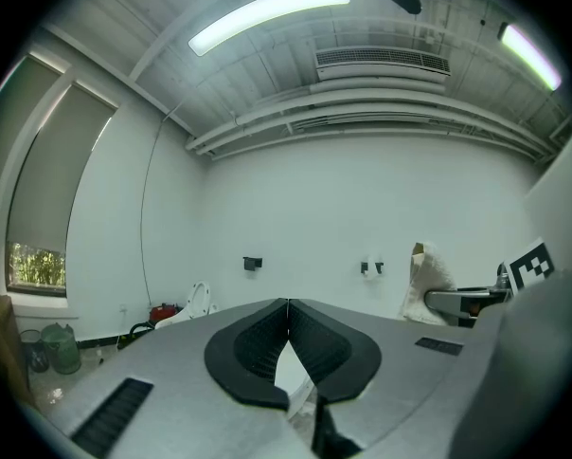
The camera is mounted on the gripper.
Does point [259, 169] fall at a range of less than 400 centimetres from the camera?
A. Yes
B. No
A
